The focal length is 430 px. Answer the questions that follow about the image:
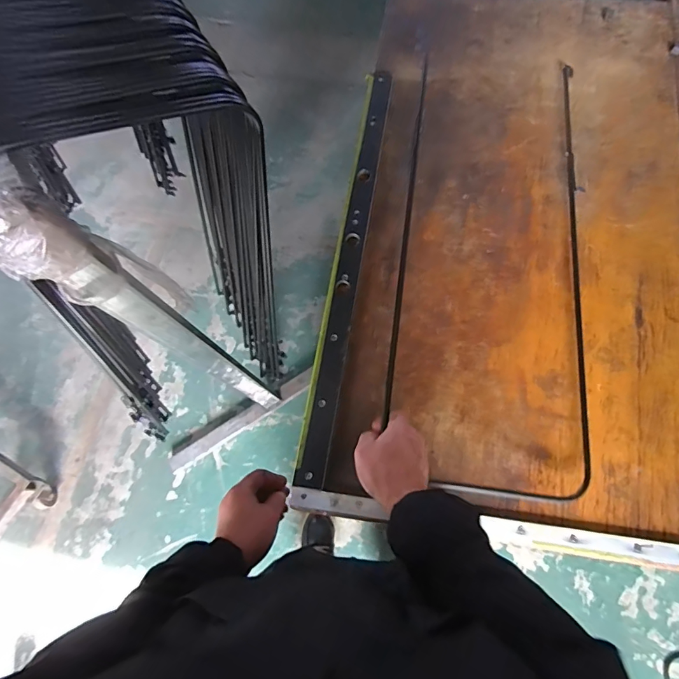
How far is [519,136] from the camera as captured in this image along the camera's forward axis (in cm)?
87.7

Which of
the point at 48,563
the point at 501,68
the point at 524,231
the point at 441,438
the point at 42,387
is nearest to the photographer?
the point at 441,438

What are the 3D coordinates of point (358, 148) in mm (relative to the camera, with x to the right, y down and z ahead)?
(45, -390, 908)

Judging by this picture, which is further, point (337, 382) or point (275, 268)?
point (275, 268)

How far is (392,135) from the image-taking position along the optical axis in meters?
0.915

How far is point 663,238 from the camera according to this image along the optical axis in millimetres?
761

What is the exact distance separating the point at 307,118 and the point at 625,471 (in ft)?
6.886

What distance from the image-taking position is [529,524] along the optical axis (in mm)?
624

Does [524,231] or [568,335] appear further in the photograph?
[524,231]

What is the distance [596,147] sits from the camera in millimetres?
846

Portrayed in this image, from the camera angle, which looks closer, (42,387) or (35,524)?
(35,524)

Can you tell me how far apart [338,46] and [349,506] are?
2.078 metres

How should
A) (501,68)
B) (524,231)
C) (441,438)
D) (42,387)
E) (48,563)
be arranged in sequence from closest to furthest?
(441,438), (524,231), (501,68), (48,563), (42,387)

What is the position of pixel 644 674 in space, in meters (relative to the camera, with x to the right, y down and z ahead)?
(0.881, 0.969, 1.119)

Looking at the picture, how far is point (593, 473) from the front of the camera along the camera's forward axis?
2.079 feet

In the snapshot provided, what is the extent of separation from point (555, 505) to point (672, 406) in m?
0.263

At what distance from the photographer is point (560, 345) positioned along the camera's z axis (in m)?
0.720

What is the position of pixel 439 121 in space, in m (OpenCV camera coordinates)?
(0.210, -0.446, 0.894)

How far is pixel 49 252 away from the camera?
0.480m

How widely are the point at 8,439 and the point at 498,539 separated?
5.684ft

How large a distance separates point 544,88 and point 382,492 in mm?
910

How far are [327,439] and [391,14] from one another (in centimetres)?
95.6

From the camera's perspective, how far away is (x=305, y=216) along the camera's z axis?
1784 mm
